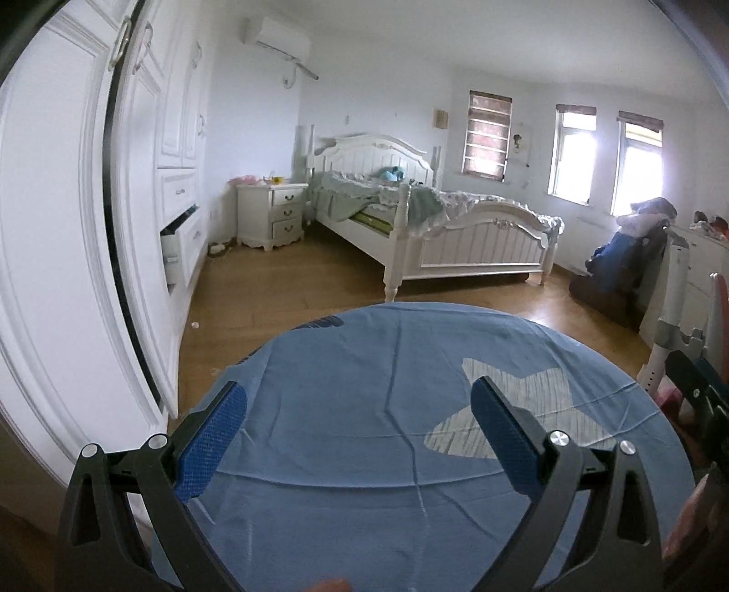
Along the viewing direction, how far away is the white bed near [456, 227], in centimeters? 162.8
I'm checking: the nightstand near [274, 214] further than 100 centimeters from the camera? yes
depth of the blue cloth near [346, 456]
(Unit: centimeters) 18.1
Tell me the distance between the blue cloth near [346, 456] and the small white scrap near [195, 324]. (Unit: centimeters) 138.5
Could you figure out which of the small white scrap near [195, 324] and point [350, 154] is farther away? point [350, 154]
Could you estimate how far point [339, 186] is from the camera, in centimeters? 243.3
